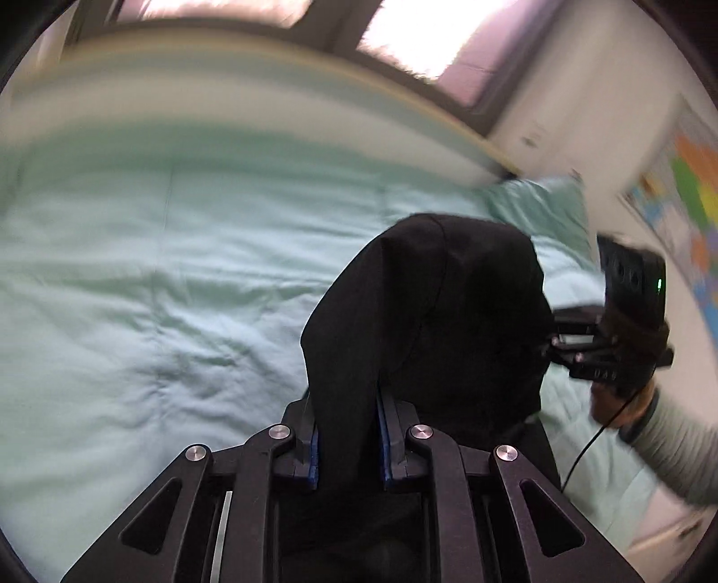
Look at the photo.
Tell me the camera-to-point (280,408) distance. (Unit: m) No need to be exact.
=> 0.22 meters
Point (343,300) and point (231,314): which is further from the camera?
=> point (231,314)
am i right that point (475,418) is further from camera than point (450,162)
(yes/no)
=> no
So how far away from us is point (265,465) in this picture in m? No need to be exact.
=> 0.06 meters
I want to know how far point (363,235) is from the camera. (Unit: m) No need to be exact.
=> 0.43 meters
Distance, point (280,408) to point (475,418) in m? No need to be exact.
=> 0.17 meters
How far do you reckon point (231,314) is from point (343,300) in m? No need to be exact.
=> 0.19 meters
